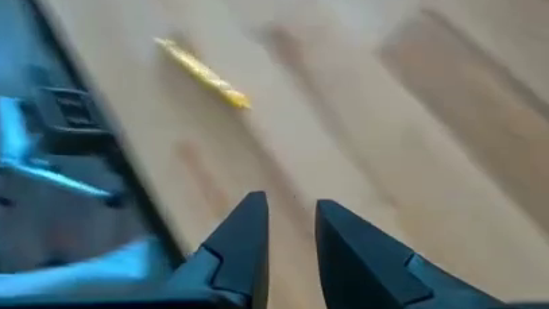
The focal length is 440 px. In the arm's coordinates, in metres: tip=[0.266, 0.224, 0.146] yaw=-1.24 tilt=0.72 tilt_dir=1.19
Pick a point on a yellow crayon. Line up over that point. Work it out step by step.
Yellow crayon: pixel (196, 69)
Where the gripper would land: (436, 194)
Gap right in the image ≈ -0.154 m
Gap up in the image ≈ 0.086 m
Image right, in the arm's axes = (cos(yaw), sin(yaw)) = (cos(-1.24), sin(-1.24)) = (0.325, -0.946)
Image up, in the arm's axes = (-sin(yaw), cos(yaw)) = (0.946, 0.325)
Move = gap right × image right + gap up × image up = -0.154 × (0.325, -0.946) + 0.086 × (0.946, 0.325) = (0.031, 0.174) m
New position = tip + move = (0.266, 0.224) + (0.031, 0.174) = (0.297, 0.398) m
Length of the move = √(0.031² + 0.174²) = 0.177 m
Lined up before moving (within 0.02 m)? 0.177 ≥ 0.02, so no
